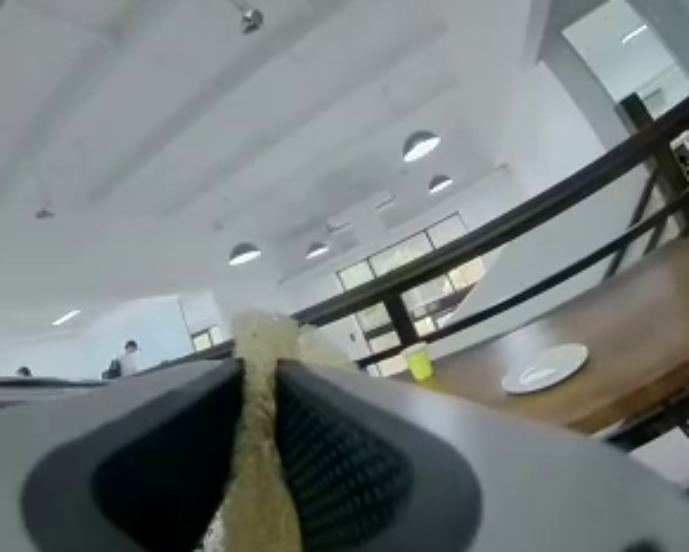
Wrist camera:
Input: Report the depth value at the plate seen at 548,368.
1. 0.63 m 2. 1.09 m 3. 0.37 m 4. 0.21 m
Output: 1
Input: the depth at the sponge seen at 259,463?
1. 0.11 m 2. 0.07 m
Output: 1
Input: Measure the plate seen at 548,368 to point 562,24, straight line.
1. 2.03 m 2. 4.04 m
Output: 2
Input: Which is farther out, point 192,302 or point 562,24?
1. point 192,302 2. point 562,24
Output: 1
